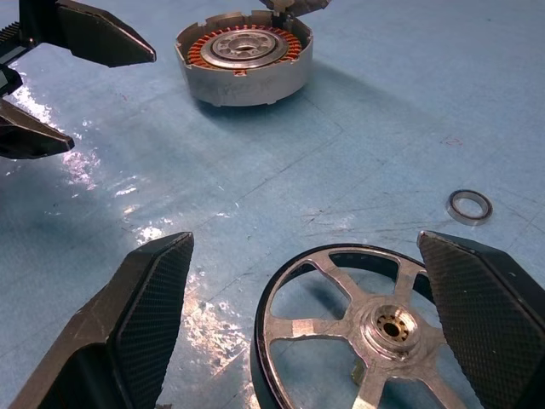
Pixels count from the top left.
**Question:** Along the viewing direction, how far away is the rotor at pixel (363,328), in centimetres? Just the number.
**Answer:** 11.3

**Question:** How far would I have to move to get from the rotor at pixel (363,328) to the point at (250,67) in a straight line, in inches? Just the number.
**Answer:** 6.7

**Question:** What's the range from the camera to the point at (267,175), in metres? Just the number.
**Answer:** 0.190

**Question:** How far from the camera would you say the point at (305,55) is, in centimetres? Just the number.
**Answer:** 21.7

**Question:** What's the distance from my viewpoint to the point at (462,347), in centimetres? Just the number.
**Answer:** 8.1

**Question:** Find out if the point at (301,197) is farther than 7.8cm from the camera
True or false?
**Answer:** True

